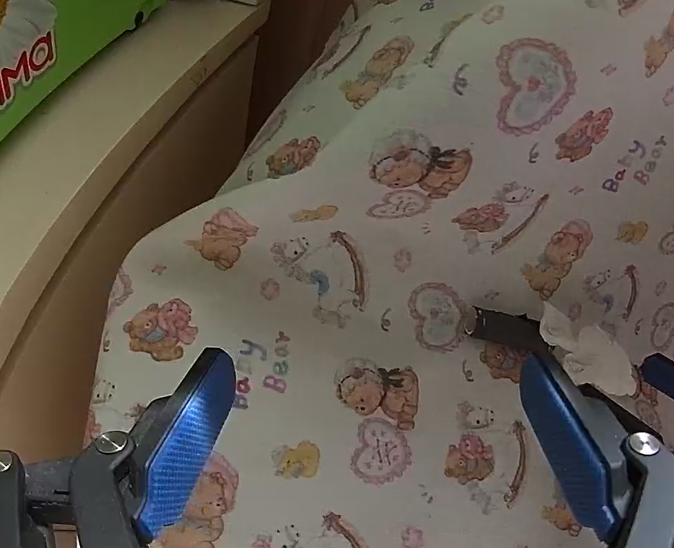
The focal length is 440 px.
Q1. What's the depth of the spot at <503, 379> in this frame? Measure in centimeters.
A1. about 20.1 centimeters

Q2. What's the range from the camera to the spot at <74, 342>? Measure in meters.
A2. about 0.220 meters

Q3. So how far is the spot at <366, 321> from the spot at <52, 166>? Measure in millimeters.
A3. about 177 millimeters

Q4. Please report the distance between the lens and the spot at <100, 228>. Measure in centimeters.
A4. about 21.9 centimeters

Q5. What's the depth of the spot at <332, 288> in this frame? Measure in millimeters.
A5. about 204 millimeters

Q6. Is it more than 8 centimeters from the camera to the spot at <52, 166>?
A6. yep

